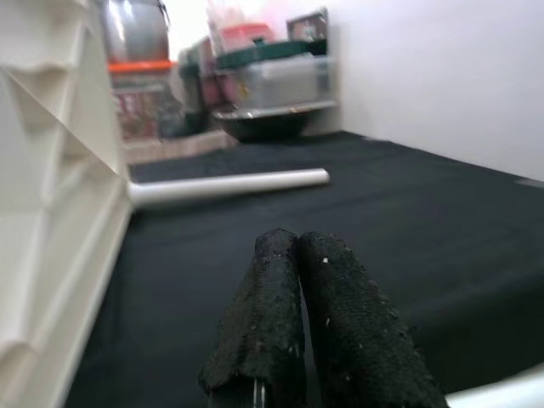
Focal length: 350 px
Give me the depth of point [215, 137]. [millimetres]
Roughly 1090 millimeters
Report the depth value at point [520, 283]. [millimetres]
Roughly 343 millimeters
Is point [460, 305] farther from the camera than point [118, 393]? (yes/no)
Yes
